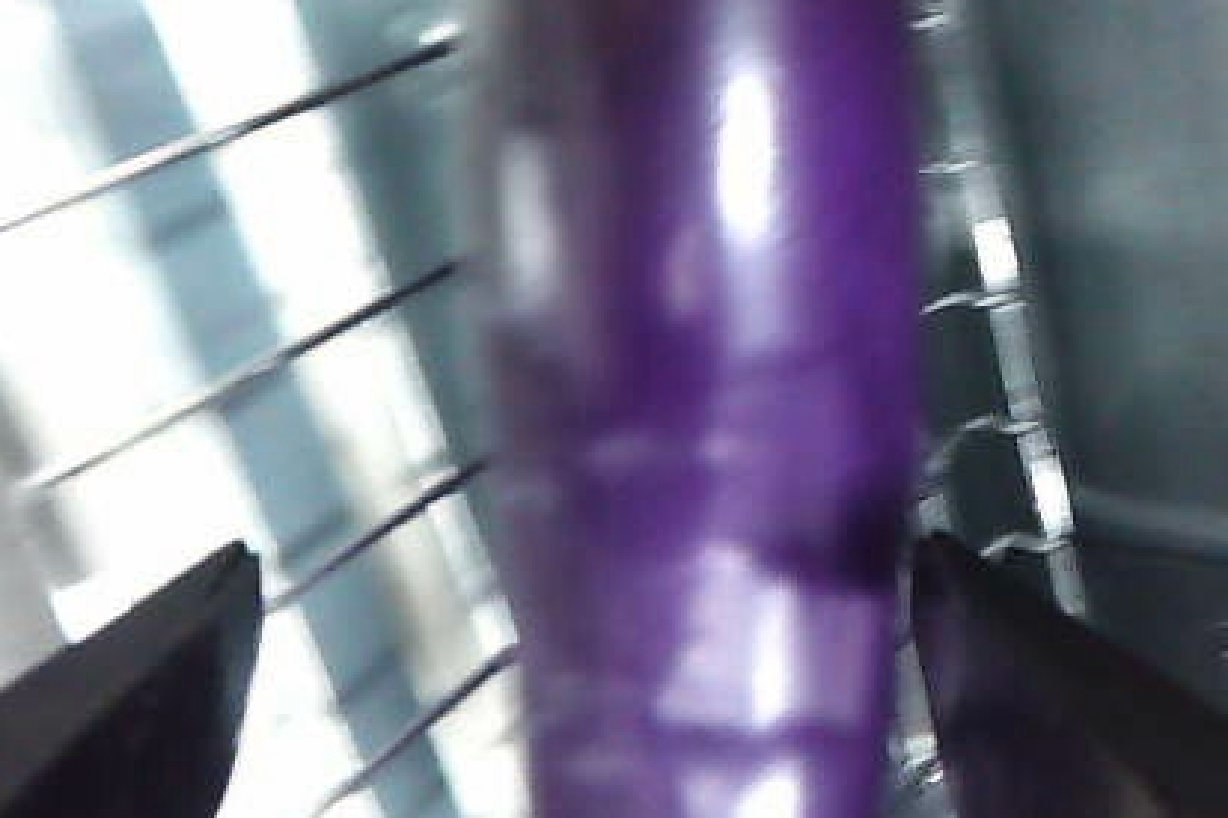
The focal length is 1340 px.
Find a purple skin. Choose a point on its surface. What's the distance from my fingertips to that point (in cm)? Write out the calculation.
Where the fingertips would meet: pixel (596, 579), depth ≈ 12.3 cm
Purple skin: pixel (694, 355), depth ≈ 10.9 cm
Ahead = object depth - fingertip depth = 10.9 - 12.3 = -1.4 cm
Right of the fingertips ≈ 0.8 cm
Down from the fingertips ≈ -2.2 cm
Straight-line distance = √(ahead² + right² + down²) = √((-1.4)² + 0.8² + (-2.2)²) = 2.7 cm
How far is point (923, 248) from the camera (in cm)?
11.7
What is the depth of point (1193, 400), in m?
0.36
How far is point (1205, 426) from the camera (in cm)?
35.8
